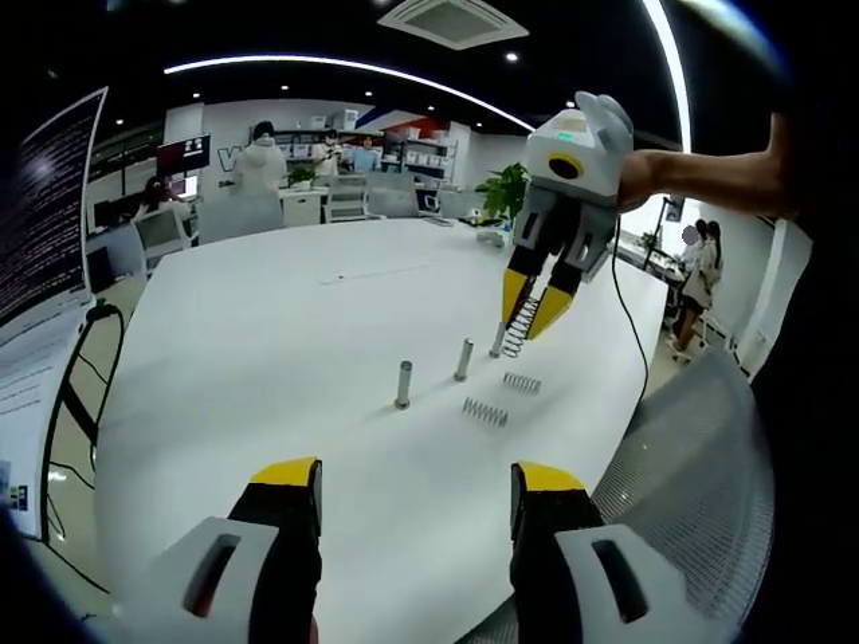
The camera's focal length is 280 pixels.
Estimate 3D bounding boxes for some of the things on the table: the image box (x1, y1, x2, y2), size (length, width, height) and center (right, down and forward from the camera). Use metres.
metal cylindrical pin: [395, 361, 412, 409], [0.012, 0.006, 0.058], [-0.026, 0.070, 0.287] m

